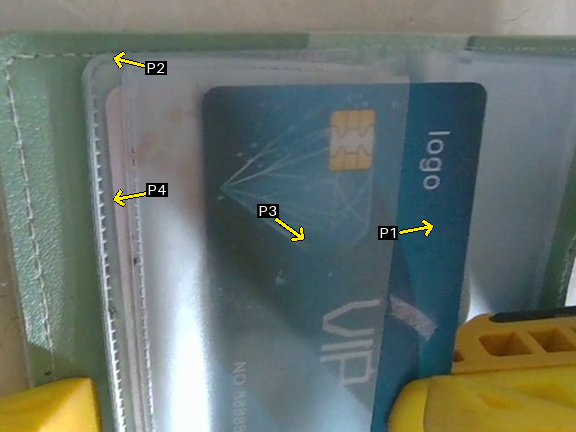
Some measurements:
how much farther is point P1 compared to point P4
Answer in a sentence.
The range offset of point P1 beyond point P4 is 2.2 cm.
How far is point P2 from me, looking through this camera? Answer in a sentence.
Seen from the camera, point P2 lies at a depth of 7.4 cm.
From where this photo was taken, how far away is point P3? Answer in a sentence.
The camera sees point P3 at a depth of 9.2 cm.
